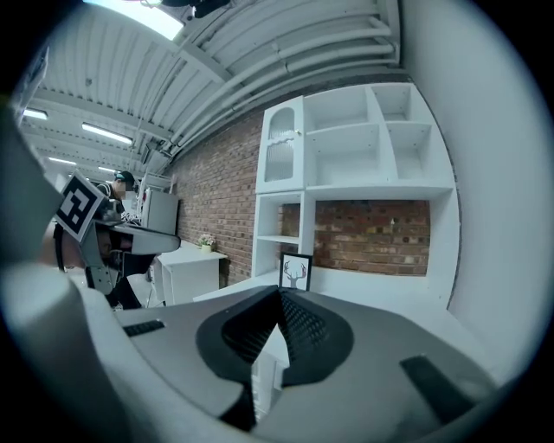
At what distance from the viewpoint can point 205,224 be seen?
158.0 cm

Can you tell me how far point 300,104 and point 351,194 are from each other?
632mm

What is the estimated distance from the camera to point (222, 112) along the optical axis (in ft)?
4.64

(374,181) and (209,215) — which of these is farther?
(209,215)

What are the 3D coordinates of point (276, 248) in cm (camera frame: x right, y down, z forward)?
(-0.7, 23.9, 102.2)

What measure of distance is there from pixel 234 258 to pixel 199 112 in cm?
196.6

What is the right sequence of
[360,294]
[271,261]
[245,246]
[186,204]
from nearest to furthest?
[360,294] < [271,261] < [245,246] < [186,204]

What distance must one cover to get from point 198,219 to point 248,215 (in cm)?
97.1

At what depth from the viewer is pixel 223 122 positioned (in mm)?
1631

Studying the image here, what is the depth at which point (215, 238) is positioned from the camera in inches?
56.94

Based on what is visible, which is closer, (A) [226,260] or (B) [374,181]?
(B) [374,181]

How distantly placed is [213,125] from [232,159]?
3.044 feet

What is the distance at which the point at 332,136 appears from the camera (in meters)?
0.62

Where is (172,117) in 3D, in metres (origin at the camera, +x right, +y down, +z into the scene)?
(-1.944, -1.887, 1.653)

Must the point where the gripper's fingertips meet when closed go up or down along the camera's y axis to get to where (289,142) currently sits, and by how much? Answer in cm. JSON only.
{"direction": "up", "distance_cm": 48.7}

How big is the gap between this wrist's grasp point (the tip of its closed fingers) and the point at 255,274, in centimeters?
69.5

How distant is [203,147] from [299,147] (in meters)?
2.03

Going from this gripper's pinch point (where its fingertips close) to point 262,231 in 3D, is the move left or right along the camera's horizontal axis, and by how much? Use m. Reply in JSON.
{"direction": "left", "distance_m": 0.083}

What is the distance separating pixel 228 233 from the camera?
132.5cm

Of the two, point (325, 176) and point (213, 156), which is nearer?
point (325, 176)

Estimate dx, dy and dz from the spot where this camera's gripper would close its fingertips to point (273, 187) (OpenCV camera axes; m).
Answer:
(-0.017, -0.224, 0.590)

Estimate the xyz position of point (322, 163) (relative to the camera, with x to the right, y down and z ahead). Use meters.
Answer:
(0.301, -0.368, 0.812)

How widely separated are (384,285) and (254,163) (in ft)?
4.64

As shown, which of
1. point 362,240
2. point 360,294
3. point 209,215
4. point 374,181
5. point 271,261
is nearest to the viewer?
point 360,294

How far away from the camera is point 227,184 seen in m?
1.42

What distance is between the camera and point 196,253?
46.43 inches

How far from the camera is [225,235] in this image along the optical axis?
1.35m
